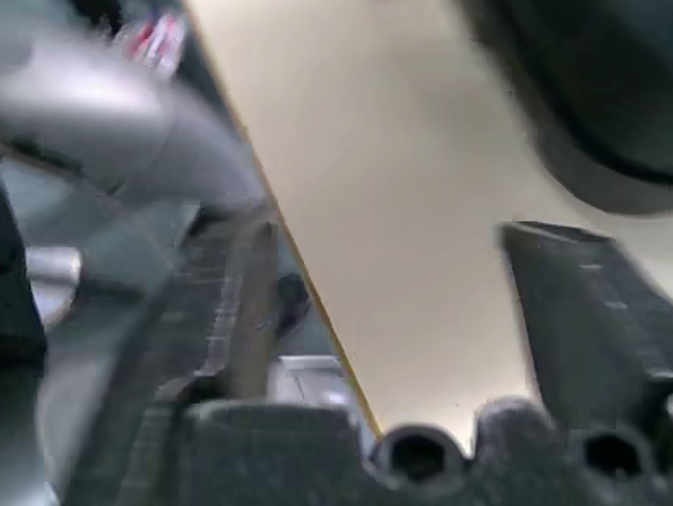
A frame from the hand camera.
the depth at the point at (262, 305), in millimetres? ~89 mm
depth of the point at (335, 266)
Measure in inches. ~6.8 in
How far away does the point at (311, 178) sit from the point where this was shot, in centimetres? ~18.2 cm
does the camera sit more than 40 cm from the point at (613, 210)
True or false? false
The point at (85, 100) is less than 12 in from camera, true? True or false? false
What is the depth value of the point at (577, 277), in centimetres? ~8.0 cm
